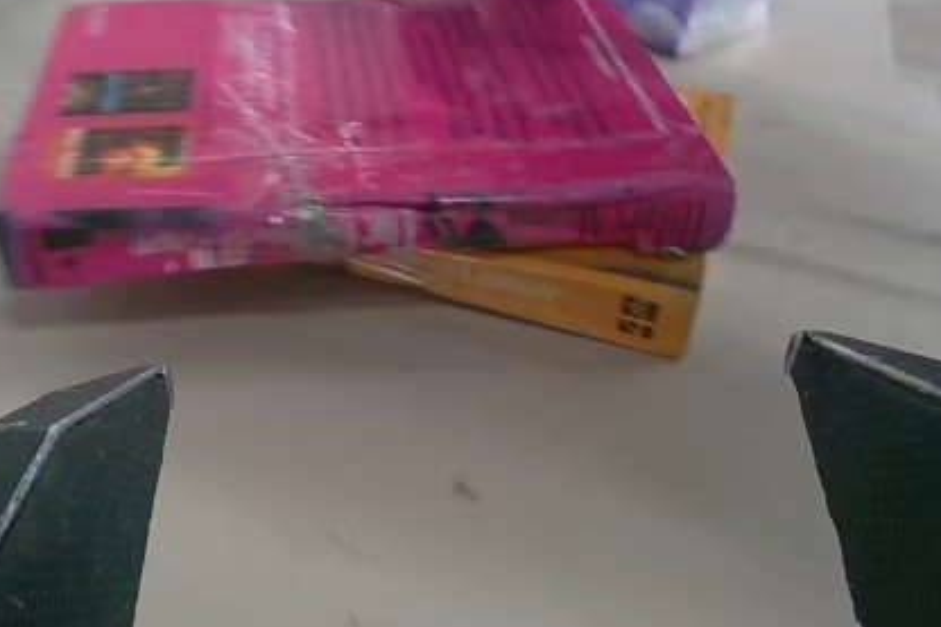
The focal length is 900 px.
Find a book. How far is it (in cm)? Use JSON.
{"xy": [351, 109], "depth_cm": 31.4}
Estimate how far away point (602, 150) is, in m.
0.296
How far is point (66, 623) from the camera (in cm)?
7.1
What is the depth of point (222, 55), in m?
0.347
